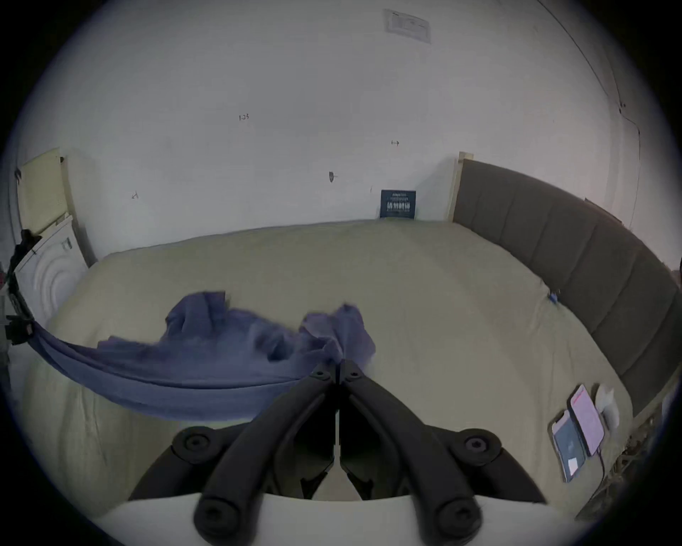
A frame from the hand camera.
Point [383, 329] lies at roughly 0.351 meters from the camera.
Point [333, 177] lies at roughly 0.737 meters from the camera.
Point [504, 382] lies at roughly 0.231 meters from the camera.
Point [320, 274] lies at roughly 0.496 meters from the camera.
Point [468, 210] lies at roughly 0.745 meters from the camera.
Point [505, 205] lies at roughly 0.540 meters from the camera.
